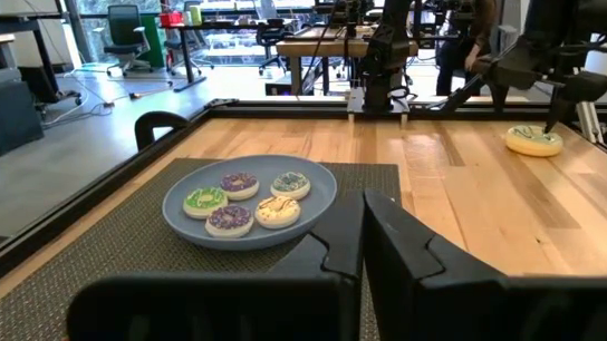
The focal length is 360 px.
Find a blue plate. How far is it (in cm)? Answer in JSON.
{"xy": [266, 166], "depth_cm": 50.8}
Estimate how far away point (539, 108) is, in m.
0.745
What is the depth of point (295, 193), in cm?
43.5
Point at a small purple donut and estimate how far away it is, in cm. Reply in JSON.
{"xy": [235, 183], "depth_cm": 45.9}
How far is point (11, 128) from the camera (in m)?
2.782
